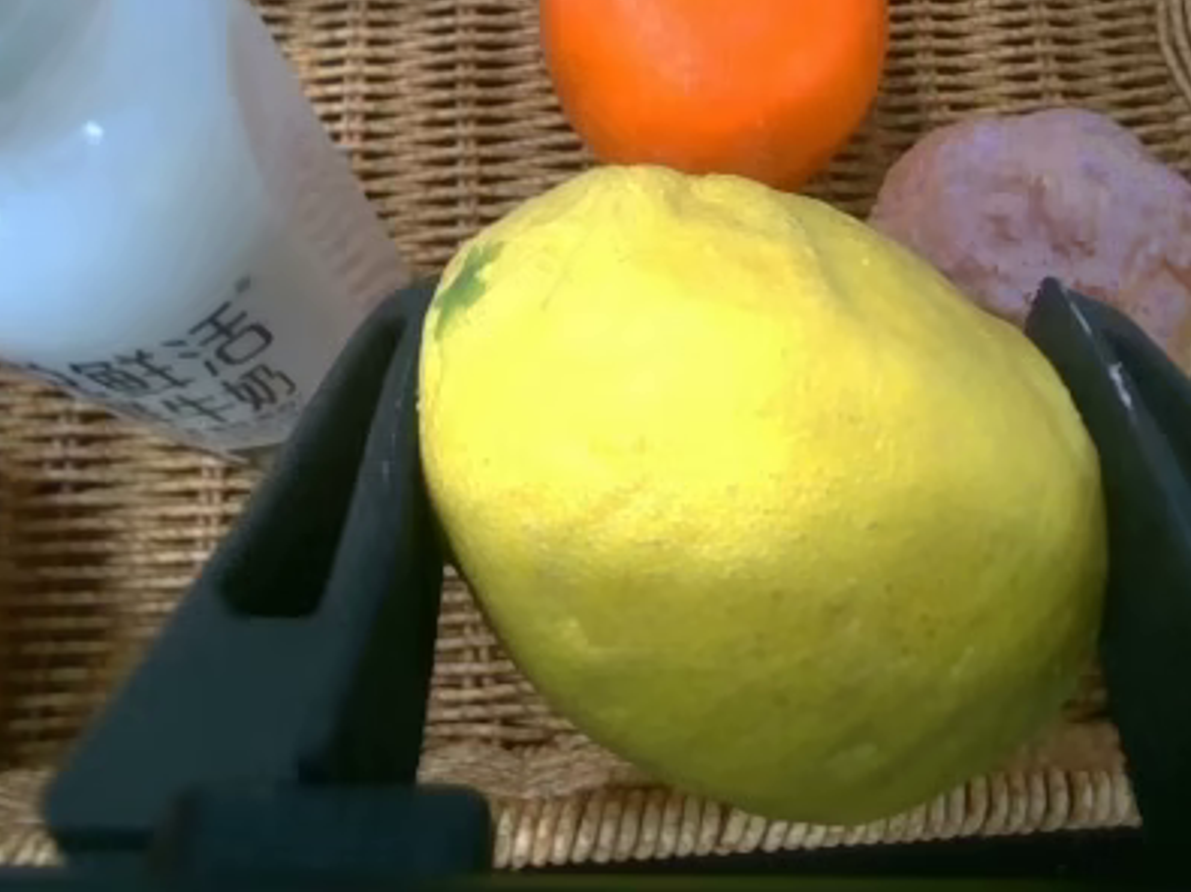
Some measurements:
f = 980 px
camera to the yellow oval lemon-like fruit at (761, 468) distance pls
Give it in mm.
79 mm from the camera.
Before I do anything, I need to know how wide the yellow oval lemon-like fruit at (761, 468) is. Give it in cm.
Best guess: 7.3 cm.
